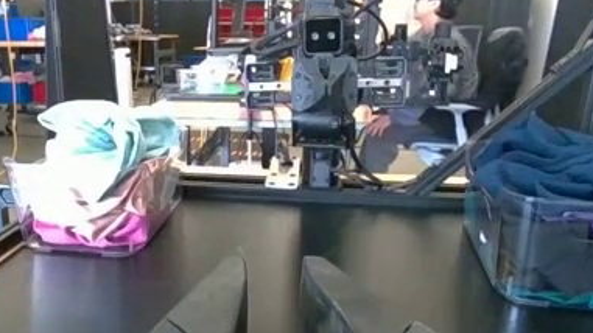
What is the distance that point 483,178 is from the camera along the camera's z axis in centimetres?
53.8

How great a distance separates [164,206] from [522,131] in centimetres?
42.7

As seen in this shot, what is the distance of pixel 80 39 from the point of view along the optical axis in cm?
338.6

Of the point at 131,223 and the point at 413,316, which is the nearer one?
the point at 413,316

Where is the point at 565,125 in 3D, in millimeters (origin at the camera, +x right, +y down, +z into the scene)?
(378, -57, 768)

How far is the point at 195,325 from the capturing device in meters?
0.070

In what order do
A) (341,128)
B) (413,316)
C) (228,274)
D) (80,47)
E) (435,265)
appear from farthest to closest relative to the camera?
1. (80,47)
2. (341,128)
3. (435,265)
4. (413,316)
5. (228,274)

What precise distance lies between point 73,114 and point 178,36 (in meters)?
4.138

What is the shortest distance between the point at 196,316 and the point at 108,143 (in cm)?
55.8

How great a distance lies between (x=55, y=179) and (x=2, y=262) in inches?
4.43

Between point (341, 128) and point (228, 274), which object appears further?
point (341, 128)

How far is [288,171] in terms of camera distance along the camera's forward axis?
2.747 feet

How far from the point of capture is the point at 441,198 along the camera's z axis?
29.30 inches

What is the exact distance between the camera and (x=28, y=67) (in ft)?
14.757

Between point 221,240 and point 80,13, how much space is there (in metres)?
3.295

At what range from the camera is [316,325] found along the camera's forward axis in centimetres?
9.0

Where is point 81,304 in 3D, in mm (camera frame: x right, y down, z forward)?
(-205, 132, 454)

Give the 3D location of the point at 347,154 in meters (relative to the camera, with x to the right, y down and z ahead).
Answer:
(0.078, -0.017, 0.809)

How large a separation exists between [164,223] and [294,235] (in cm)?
17.5

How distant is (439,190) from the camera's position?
79.9 cm

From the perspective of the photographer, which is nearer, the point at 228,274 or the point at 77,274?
the point at 228,274

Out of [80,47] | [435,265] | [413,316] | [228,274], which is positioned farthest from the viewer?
[80,47]

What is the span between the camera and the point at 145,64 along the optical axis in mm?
4629
